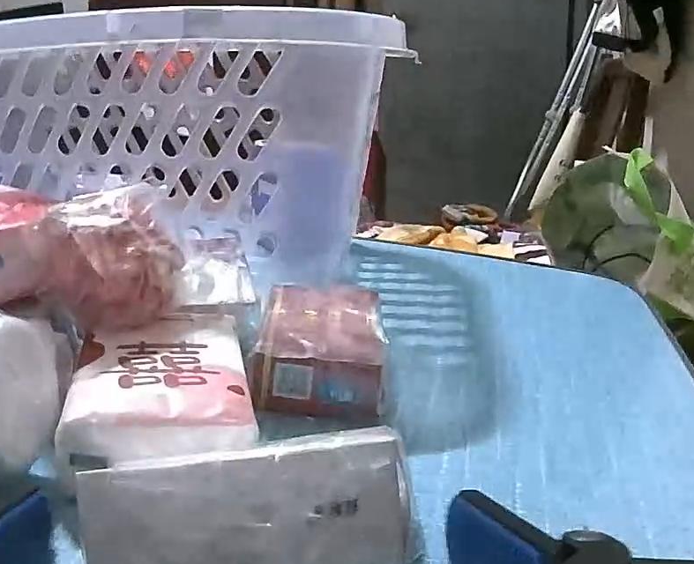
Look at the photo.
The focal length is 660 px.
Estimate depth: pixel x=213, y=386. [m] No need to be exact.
0.17 meters.
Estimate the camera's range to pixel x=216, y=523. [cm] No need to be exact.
11 centimeters.
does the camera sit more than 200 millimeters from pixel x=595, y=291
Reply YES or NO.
YES.
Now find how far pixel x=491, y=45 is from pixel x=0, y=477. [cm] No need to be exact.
271 centimeters.
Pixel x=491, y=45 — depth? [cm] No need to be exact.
256 centimeters.
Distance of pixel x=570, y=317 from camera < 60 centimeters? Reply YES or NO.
YES.
